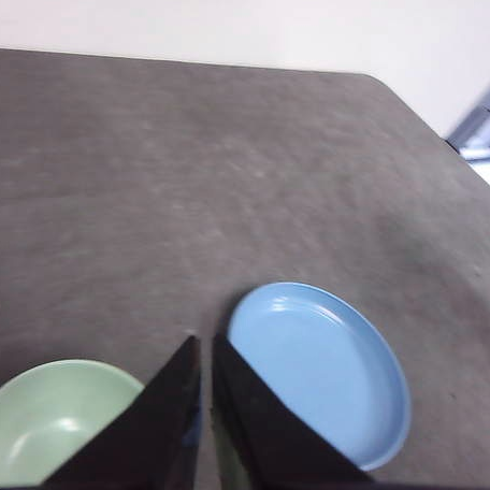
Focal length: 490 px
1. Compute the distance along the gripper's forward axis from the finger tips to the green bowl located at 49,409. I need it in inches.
7.9 inches
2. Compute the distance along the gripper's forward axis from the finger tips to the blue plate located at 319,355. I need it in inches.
13.6 inches
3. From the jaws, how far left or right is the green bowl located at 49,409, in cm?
left 12.2 centimeters
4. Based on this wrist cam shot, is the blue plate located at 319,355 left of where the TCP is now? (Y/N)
N
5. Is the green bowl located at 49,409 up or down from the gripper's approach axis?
down
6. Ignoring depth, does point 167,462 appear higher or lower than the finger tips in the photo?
lower
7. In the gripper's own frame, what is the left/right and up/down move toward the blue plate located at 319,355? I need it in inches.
right 4.8 inches, down 9.4 inches
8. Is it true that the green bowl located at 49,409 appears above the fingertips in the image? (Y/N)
N
